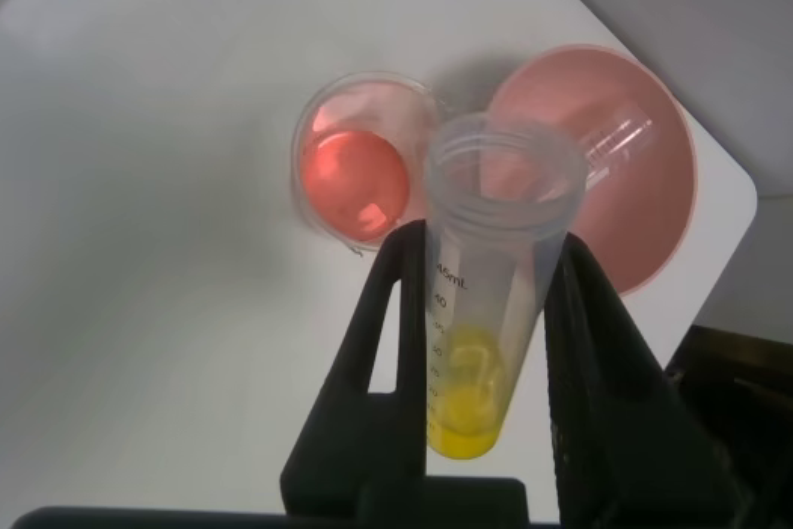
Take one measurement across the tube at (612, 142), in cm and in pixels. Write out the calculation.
Physical size ≈ 4.6 cm
Opposite edges: (592, 108), (626, 167)
Size in the image = sqrt((626 - 592)^2 + (167 - 108)^2) = 68 px
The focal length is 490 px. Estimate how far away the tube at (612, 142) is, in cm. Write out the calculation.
Distance = focal length * physical size / size in the image = 490 * 4.6 / 68 = 33.1 cm
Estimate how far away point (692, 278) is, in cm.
40.0
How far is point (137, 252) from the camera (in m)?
0.283
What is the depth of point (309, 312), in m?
0.312
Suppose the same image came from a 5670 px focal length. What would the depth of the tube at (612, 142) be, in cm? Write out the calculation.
Distance = focal length * physical size / size in the image = 5670 * 4.6 / 68 = 383.6 cm
